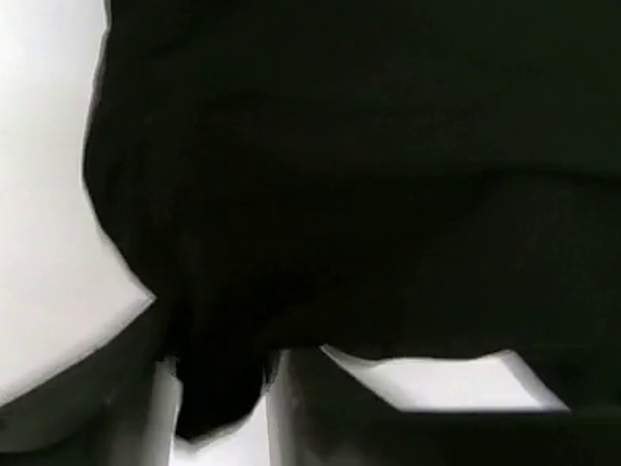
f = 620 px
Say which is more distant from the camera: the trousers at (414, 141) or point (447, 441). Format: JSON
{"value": "trousers at (414, 141)"}
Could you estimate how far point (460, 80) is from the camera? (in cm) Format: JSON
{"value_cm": 21.8}
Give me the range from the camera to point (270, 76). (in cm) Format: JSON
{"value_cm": 21.7}
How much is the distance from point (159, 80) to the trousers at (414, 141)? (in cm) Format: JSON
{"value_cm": 9.2}
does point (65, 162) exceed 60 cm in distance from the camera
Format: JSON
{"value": false}
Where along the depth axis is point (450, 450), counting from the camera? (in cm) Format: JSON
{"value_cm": 3.4}
